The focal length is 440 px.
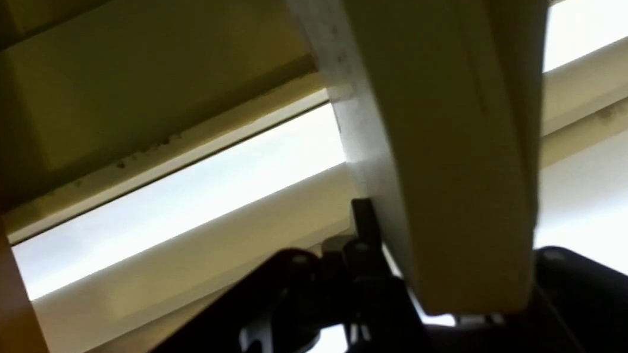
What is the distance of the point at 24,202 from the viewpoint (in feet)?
1.149

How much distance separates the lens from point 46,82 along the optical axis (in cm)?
37.2

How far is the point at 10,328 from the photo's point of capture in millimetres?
278

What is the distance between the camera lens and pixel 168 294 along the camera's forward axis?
0.358 meters

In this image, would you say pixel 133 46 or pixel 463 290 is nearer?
pixel 463 290

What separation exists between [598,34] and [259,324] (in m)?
0.410

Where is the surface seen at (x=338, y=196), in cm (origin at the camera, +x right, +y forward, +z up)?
(2.0, 36.0, -1.7)

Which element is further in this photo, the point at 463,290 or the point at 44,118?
the point at 44,118

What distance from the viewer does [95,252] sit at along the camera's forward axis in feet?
1.204

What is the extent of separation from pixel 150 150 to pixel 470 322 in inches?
12.36

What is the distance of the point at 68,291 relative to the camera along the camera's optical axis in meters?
0.363

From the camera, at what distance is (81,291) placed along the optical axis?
1.189 ft

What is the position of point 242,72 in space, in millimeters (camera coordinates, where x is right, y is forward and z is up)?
(-59, 365, 87)

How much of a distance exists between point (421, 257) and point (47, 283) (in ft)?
1.246

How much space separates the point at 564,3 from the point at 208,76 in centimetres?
31.5

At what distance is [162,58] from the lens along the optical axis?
372mm

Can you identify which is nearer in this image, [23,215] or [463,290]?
[463,290]

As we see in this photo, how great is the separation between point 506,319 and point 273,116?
285mm

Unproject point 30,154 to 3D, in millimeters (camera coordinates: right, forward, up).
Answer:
(-230, 359, 18)

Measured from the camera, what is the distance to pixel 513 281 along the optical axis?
0.276 ft

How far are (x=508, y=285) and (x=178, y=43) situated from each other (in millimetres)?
353
